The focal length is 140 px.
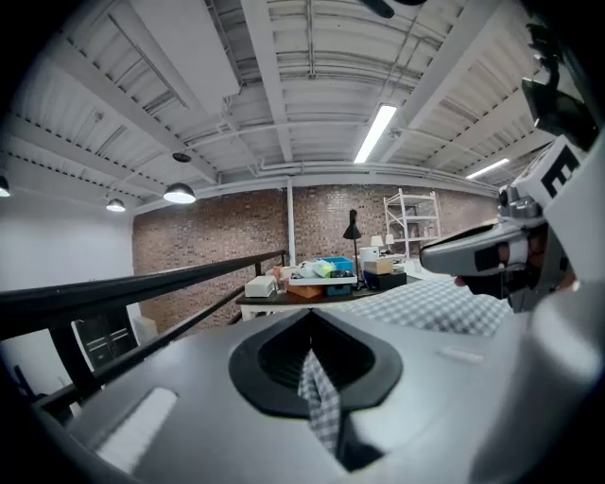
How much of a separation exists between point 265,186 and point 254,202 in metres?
0.439

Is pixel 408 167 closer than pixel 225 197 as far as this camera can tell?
Yes

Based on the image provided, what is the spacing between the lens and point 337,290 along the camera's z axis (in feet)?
2.541

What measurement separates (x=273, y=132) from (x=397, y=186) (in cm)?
301.6

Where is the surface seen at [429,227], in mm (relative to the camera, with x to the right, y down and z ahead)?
(3060, -274, 2924)

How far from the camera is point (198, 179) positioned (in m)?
3.185

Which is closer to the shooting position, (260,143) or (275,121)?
(275,121)

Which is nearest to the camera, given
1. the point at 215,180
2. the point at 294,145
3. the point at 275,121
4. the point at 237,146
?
the point at 275,121

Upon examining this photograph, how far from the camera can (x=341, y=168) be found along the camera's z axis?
2.718 metres

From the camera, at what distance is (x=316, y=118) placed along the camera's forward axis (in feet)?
6.098

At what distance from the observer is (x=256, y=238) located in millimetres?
3078

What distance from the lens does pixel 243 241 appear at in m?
3.081

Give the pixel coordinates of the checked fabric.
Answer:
(319, 398)

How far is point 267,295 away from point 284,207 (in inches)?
99.68

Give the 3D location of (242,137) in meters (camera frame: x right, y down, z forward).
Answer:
(-1.122, -1.764, 2.077)

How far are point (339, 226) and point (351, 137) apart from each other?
70.94 inches

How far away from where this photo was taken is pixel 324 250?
3.020 m

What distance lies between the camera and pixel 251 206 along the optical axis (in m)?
3.131
